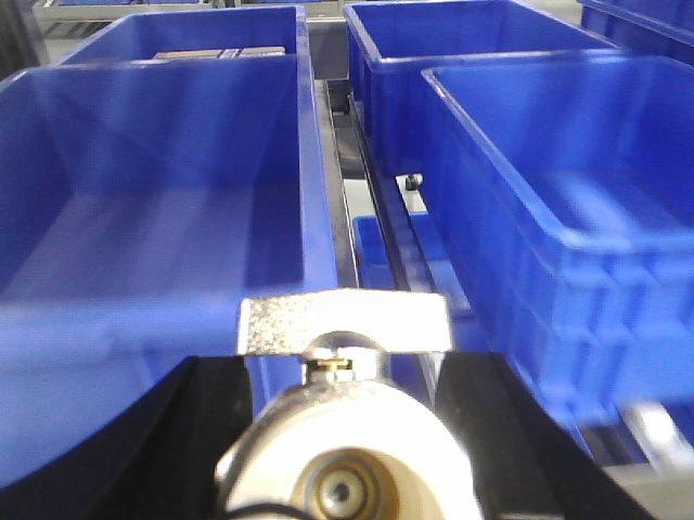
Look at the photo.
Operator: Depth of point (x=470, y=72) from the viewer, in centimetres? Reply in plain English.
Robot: 63.7cm, roughly.
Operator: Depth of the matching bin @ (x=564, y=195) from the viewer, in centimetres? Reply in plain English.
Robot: 67.7cm, roughly.
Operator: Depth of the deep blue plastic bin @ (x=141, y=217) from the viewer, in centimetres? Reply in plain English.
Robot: 65.0cm, roughly.
